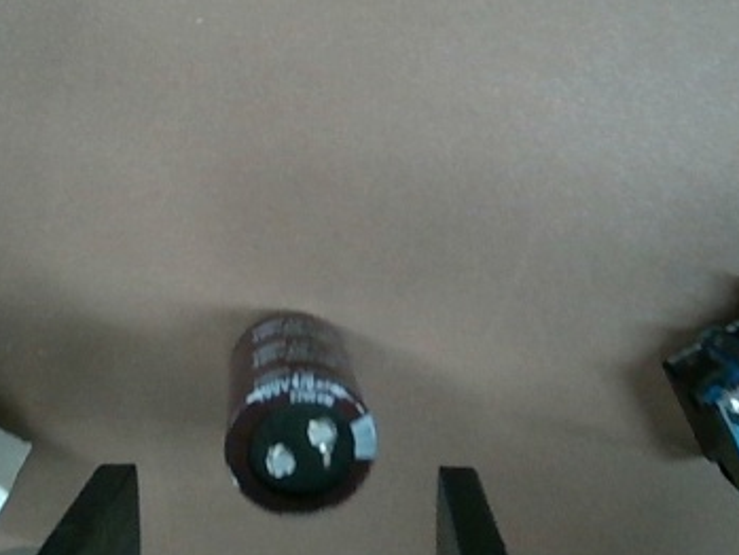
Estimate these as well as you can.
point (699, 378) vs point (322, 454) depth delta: 49 millimeters
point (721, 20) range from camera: 198 millimeters
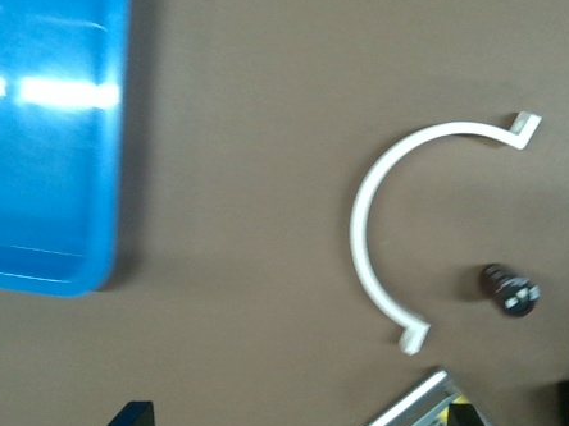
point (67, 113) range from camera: 386 millimeters
